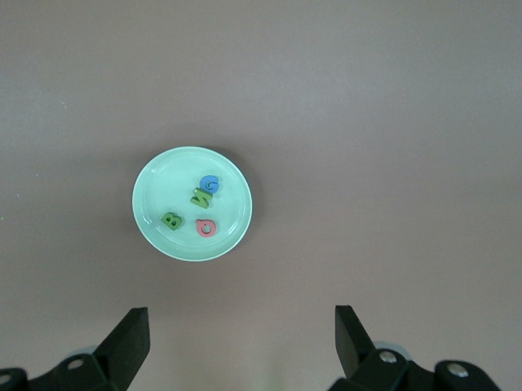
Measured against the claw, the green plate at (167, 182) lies left.
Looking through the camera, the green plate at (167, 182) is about 53.7 centimetres away.
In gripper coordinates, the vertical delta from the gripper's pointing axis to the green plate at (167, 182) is 4.0 centimetres up.
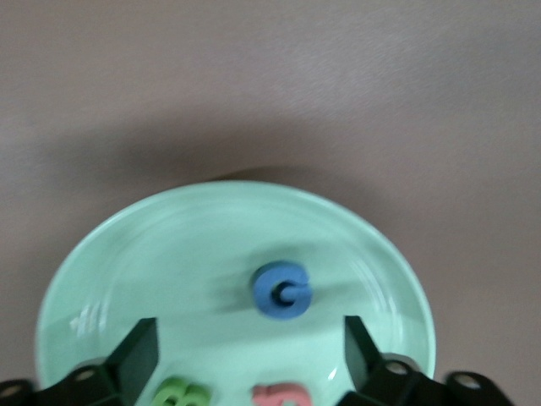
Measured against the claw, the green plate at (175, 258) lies left.
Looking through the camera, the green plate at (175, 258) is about 17.1 centimetres away.
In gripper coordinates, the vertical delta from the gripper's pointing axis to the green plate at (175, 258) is 3.0 centimetres up.
